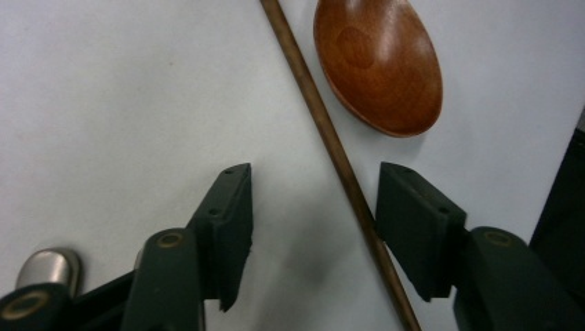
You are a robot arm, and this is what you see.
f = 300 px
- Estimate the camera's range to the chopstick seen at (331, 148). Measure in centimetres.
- The depth is 11.3 cm.
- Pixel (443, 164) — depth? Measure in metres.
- 0.117 m, roughly.
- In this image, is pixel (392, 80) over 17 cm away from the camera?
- no
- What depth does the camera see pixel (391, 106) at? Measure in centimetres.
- 10.5 cm, roughly.
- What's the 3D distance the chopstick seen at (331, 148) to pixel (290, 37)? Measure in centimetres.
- About 4.6 cm, straight-line.
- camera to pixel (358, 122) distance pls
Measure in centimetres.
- The camera is 11.6 cm from pixel (358, 122).
